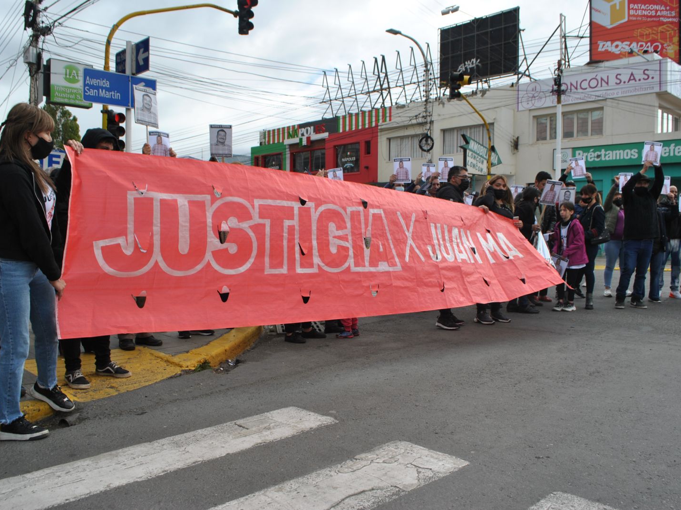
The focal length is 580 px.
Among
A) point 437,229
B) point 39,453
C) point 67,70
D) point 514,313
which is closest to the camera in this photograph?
point 39,453

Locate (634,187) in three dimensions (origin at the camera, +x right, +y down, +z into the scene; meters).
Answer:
(4.67, -1.08, 9.28)

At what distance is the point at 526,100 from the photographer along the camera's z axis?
3158 centimetres

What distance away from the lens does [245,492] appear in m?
2.88

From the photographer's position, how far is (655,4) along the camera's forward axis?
32.1 m

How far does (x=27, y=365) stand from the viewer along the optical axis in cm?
504

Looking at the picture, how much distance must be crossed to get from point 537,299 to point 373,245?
4.62 meters

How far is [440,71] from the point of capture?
39.0m

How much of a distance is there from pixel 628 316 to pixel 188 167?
6.57 metres

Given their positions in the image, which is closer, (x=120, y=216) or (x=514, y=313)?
(x=120, y=216)

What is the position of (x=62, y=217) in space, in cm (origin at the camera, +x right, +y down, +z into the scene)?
(-223, -30, 460)

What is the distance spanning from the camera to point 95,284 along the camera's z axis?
449 cm

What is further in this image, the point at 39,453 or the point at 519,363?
the point at 519,363

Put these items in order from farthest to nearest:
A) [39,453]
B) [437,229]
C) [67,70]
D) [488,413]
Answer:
1. [67,70]
2. [437,229]
3. [488,413]
4. [39,453]

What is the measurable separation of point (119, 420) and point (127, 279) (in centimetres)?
118

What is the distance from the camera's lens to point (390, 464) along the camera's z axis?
3.21 metres

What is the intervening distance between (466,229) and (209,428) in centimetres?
484

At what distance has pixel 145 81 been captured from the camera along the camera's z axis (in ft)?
37.9

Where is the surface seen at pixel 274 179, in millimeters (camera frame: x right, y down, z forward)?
(-679, -771, 5908)

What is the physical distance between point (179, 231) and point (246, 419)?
1.88 m

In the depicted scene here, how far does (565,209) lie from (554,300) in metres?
1.84

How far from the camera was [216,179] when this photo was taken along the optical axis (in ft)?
17.8

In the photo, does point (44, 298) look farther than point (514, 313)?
No
